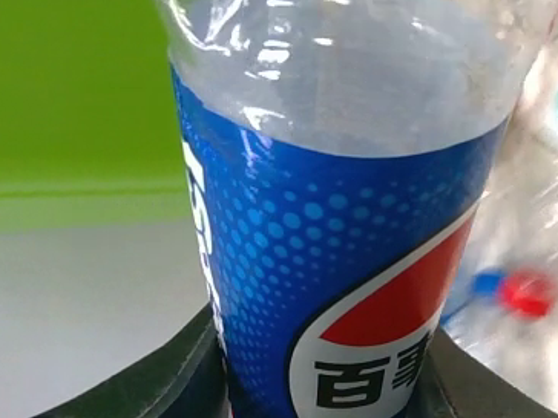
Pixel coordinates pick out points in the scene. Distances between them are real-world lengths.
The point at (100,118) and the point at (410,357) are 14.3 in apart.
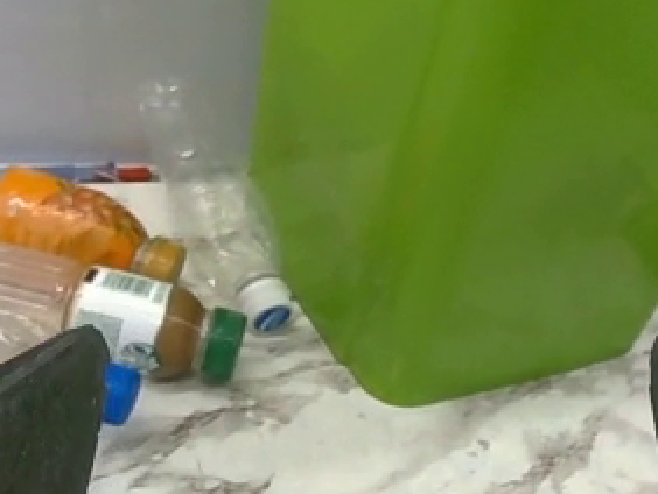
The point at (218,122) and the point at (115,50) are 3.6 in apart.
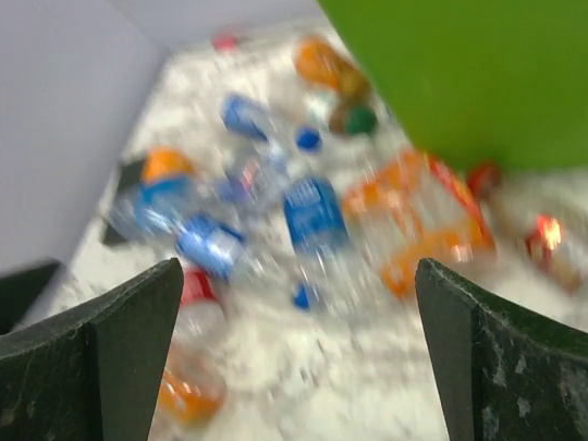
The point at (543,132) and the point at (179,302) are 13.4 in apart.
